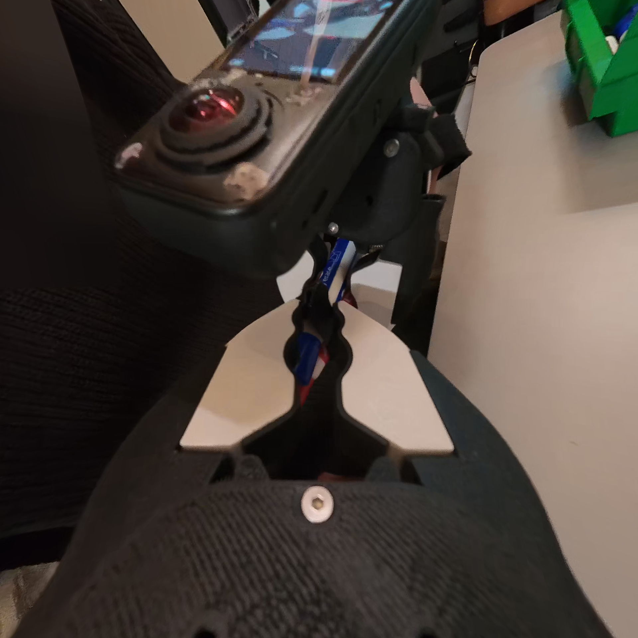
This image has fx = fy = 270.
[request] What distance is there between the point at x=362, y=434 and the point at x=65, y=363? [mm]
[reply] 177 mm or so.
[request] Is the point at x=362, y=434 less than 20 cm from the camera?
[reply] Yes.
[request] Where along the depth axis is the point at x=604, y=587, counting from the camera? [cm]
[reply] Approximately 12.3 cm.
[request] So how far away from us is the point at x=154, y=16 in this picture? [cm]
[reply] Roughly 232.8 cm.
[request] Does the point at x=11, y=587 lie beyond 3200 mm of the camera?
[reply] No.
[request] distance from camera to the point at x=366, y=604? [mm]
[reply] Roughly 39 mm.
